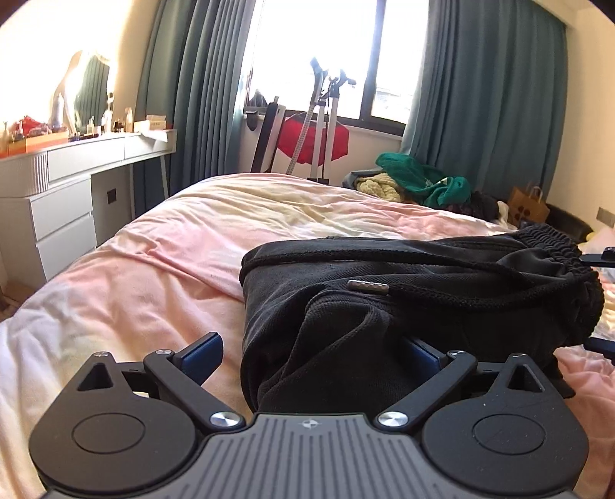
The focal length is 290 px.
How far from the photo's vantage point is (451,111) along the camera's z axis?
1.48 meters

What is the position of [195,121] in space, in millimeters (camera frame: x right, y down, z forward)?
(-759, -972, 1608)

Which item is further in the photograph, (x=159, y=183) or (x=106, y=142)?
(x=159, y=183)

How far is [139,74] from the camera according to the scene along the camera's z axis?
4.545 feet

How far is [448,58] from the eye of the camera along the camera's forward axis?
4.289 ft

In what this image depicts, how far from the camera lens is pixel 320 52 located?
5.201 feet

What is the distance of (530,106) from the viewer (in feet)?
4.48

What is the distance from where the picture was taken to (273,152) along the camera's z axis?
1.34 meters

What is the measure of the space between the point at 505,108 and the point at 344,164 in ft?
4.11

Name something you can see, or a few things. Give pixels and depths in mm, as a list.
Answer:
- red cloth (309, 139): 1328 mm
- pink bed cover (173, 276): 274 mm
- paper bag (527, 207): 1474 mm
- white dresser (65, 215): 807 mm

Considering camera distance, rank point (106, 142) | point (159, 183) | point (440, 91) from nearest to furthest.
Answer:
point (106, 142)
point (440, 91)
point (159, 183)

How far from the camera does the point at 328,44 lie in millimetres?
1547

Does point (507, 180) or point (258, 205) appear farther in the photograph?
point (507, 180)

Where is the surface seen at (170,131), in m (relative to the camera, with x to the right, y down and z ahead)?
(-0.867, -0.853, 1.492)

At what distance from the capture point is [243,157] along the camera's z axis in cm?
178.2

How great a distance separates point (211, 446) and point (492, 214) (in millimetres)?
1667

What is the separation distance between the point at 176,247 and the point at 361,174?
1440mm

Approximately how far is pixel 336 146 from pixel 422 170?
58.9 centimetres
